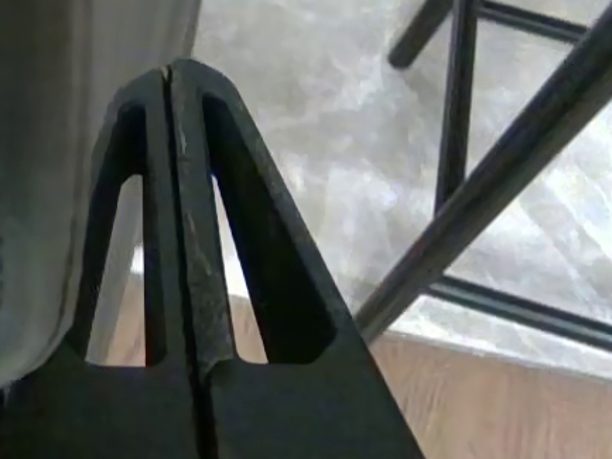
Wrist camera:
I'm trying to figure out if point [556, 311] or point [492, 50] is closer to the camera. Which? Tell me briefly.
The nearer one is point [556, 311].
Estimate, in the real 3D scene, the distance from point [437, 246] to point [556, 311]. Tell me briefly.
~17.1 cm
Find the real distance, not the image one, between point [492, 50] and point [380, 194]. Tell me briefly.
~27.6 cm
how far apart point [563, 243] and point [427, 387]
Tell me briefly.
~23.6 cm
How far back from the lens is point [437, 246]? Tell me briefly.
About 77.4 cm.
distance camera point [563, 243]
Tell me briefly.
It's 103.2 cm away.
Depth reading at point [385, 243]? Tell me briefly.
Roughly 97.9 cm.
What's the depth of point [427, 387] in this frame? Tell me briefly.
Depth: 90.9 cm.
